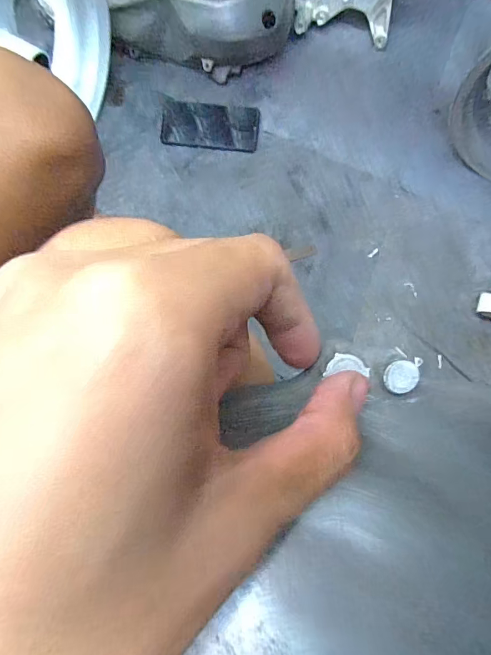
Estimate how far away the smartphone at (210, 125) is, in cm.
65.7
